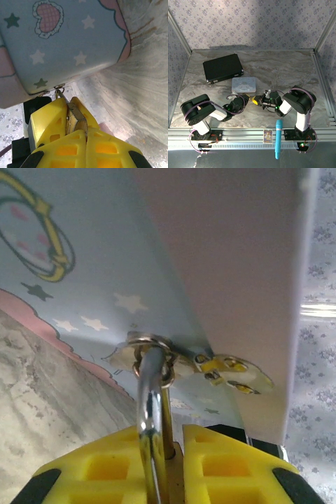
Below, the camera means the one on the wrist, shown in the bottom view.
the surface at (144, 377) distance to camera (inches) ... 2.4
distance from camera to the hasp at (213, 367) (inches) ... 2.9
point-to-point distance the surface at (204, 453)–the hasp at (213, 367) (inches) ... 0.9
